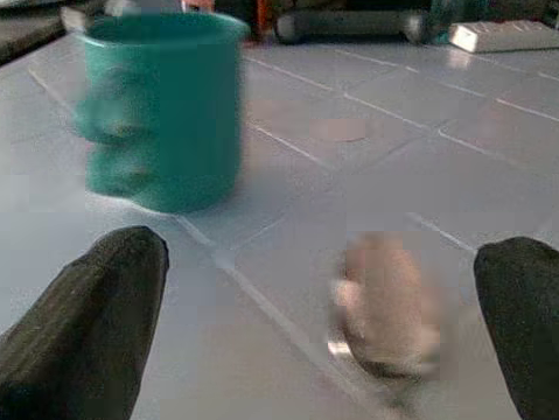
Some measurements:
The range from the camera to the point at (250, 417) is 15.2 cm.
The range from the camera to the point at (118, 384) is 7.4 cm.
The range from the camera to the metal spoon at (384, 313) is 17.7 cm.
